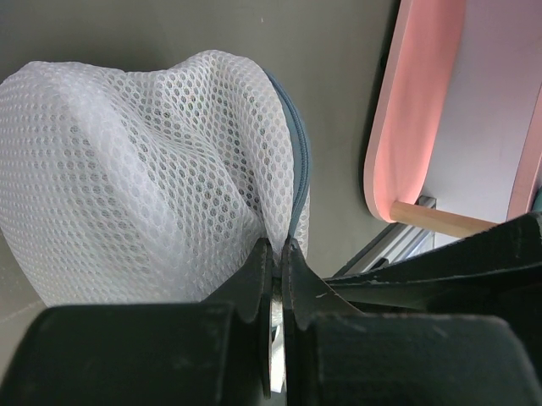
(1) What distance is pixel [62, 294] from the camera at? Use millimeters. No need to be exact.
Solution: Roughly 145 millimetres
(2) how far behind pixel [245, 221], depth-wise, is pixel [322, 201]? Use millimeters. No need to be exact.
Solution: Roughly 274 millimetres
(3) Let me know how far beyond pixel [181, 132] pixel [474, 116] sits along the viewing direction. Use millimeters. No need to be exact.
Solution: Roughly 432 millimetres
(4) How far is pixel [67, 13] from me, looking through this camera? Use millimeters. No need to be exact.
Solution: Roughly 190 millimetres
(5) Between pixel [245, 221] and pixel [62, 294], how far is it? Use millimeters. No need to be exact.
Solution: Roughly 89 millimetres
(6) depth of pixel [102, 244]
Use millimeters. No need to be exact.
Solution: Roughly 127 millimetres
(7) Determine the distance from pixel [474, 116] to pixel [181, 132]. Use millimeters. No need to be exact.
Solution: Roughly 593 millimetres
